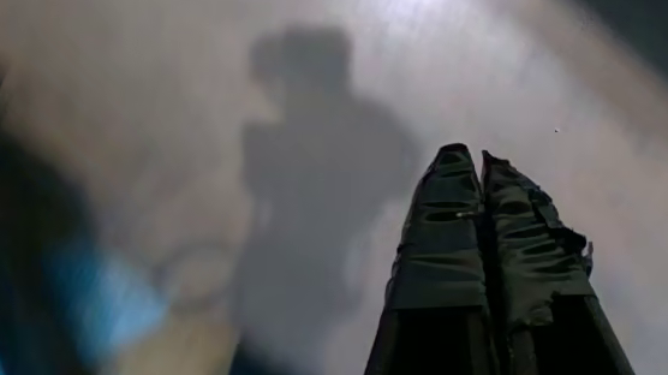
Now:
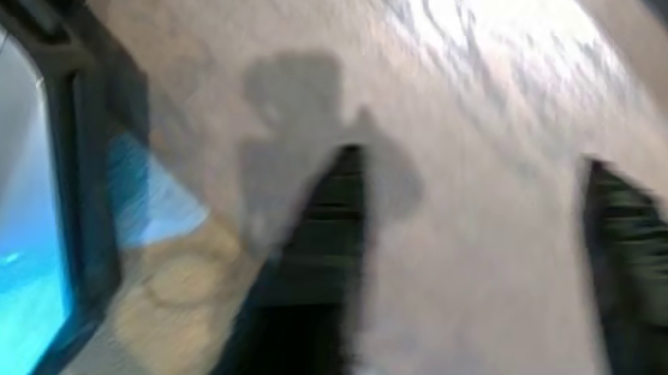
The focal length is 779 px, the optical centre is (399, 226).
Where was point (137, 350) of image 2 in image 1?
out of view
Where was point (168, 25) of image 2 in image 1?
[94, 123]
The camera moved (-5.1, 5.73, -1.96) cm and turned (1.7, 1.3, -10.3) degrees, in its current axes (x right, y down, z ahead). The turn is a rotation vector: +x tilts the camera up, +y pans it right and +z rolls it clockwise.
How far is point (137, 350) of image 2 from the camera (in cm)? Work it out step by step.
In image 1: out of view, so can't triangulate
Estimated depth ≈ 70.1 cm
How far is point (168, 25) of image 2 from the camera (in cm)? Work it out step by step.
In image 1: (94, 123)
Lens distortion: small
Without the rotation = (94, 123) rotated by (-1.7, -1.3, 10.3) degrees = (96, 91)
Disparity in x = 96 - 168 = -72 px
Pixels from centre = 96 - 399 = -303 px
Depth = (focal length × move right - pixels from centre × move ahead) / disparity = (779 × (-5.1) - (-303) × (-1.96)) / (-72) = (-3972.9 - 593.88) / (-72) = -4566.78 / (-72) = 63.4 cm
